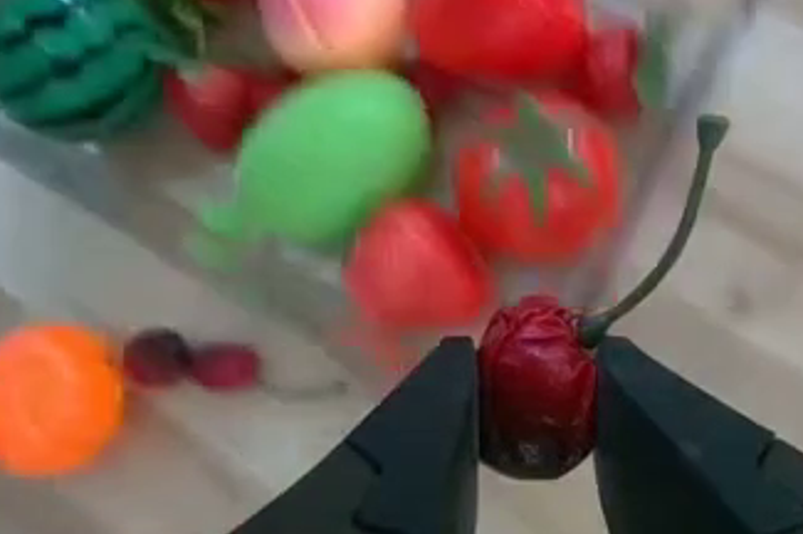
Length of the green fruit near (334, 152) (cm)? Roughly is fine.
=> Estimated 8 centimetres.
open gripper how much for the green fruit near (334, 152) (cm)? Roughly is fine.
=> My estimate is 5 centimetres.
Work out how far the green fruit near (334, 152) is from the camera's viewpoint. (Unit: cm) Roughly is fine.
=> 26 centimetres, roughly.
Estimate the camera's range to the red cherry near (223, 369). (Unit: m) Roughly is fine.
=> Approximately 0.28 metres.
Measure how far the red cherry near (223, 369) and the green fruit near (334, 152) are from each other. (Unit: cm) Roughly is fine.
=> Roughly 9 centimetres in a straight line.
